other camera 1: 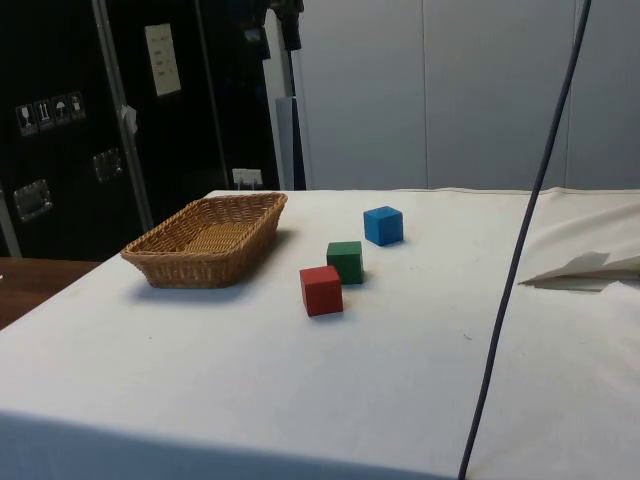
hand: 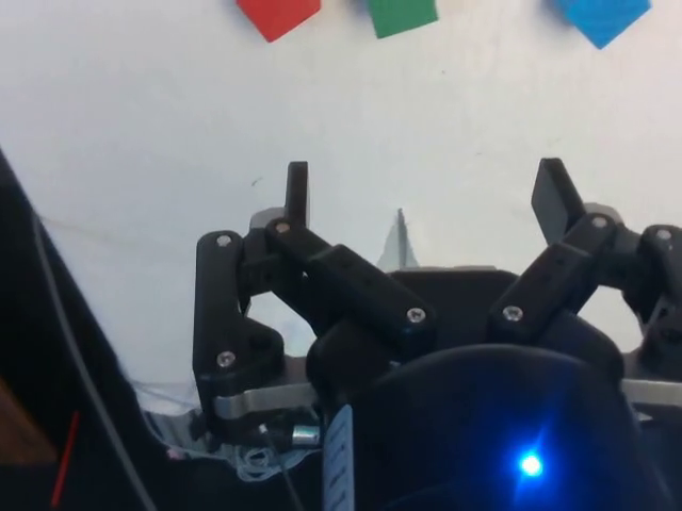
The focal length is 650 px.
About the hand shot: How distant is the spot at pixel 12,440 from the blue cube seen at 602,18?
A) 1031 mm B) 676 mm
A
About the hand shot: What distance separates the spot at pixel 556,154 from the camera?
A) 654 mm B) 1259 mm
A
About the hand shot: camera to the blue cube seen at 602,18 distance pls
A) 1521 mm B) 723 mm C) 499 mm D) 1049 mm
C
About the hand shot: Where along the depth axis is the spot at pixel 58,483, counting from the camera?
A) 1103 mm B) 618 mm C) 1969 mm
A
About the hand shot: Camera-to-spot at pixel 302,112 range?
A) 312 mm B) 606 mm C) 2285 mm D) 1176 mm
B
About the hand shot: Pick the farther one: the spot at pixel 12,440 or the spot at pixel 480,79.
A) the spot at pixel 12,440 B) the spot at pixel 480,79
A
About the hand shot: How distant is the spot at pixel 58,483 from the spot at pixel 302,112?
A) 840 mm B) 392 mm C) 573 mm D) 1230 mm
A
